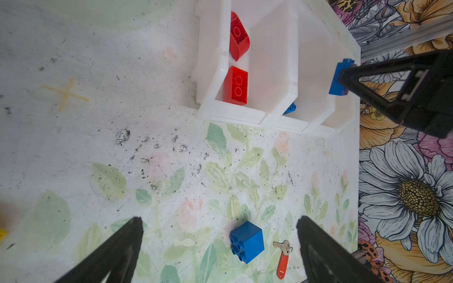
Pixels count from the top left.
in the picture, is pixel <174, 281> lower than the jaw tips yes
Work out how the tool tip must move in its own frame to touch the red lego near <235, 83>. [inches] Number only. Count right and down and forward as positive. 0.8, -1.9, 7.1
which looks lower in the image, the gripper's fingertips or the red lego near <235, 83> the gripper's fingertips
